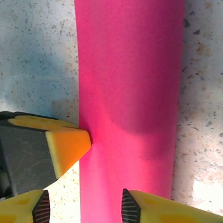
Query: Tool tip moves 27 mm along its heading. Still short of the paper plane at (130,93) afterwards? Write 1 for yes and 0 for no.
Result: 1
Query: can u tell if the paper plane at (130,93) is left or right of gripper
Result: Right, that's it.
